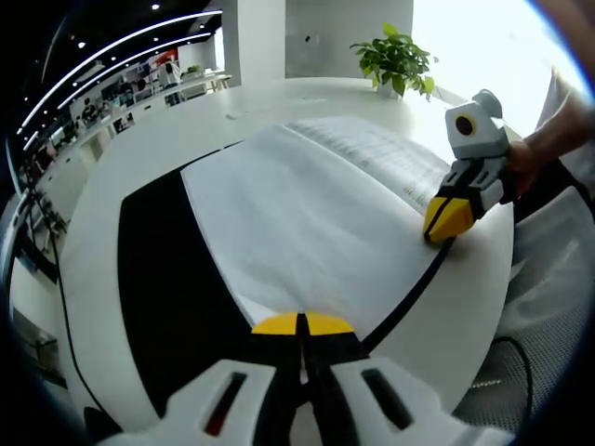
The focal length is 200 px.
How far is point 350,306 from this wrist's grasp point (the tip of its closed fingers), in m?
0.03

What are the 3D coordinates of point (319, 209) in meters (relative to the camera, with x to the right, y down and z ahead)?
(0.018, -0.013, 0.184)

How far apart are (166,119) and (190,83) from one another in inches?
91.02

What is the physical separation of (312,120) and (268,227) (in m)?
0.26

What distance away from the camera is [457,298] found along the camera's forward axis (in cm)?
12.0

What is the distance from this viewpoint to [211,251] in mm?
155

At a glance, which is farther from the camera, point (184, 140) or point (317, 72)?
point (317, 72)

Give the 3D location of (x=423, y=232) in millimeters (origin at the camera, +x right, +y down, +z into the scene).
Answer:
(110, 9, 151)

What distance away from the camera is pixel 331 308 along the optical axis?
0.12 metres

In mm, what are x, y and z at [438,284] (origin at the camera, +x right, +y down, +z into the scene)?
(118, 53, 132)

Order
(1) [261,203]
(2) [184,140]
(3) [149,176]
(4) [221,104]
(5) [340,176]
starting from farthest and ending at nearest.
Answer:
1. (4) [221,104]
2. (2) [184,140]
3. (3) [149,176]
4. (5) [340,176]
5. (1) [261,203]

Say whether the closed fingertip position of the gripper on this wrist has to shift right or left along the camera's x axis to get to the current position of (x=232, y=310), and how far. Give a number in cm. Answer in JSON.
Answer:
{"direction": "left", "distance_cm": 5.1}

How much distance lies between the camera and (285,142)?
26.9 cm

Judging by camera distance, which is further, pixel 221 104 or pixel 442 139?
pixel 221 104

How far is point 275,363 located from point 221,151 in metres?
0.29

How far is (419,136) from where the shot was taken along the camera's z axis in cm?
35.6

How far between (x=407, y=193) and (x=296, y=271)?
0.494 ft

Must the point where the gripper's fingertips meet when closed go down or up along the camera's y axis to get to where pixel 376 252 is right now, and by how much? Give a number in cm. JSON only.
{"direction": "up", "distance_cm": 3.5}

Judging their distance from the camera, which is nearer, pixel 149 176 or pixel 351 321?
pixel 351 321

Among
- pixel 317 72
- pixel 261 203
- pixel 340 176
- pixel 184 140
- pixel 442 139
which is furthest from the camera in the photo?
pixel 317 72

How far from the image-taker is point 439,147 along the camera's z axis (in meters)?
0.33

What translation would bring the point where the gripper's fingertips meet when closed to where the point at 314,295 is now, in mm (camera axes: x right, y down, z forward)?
(6, -8, 15)

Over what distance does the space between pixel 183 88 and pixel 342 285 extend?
2504 millimetres

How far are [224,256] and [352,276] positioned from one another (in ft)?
0.34

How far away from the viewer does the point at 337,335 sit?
0.246 feet

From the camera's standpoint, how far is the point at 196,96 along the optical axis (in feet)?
9.75

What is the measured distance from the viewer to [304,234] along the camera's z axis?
0.17 m
